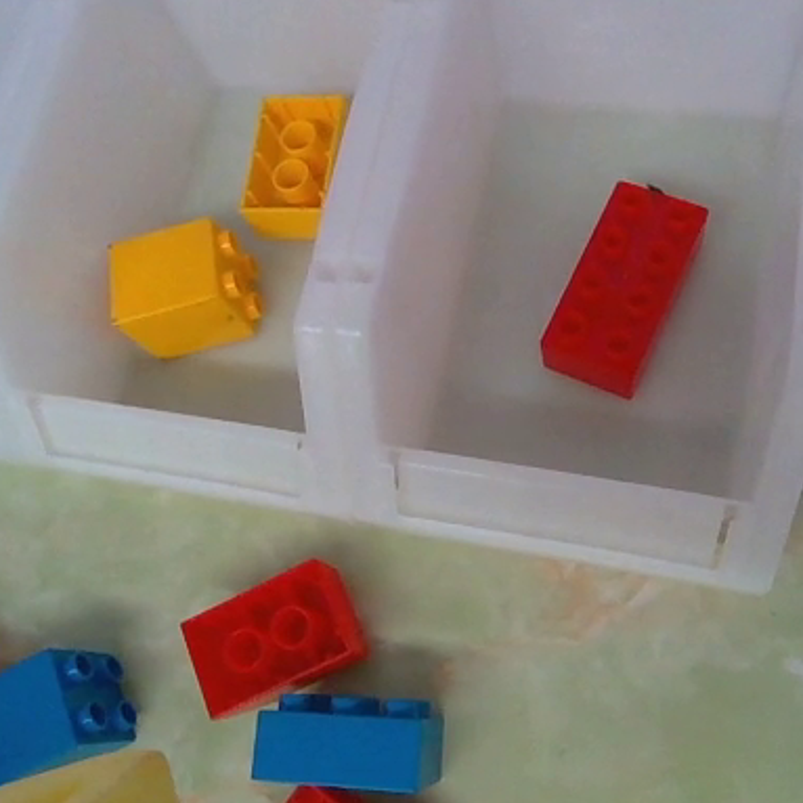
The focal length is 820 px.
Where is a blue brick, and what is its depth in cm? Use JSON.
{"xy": [361, 743], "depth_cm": 22.5}
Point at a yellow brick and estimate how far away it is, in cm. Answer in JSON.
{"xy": [181, 281], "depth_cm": 27.2}
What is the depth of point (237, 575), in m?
0.278
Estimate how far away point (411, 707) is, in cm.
23.1
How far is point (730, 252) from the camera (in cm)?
27.7
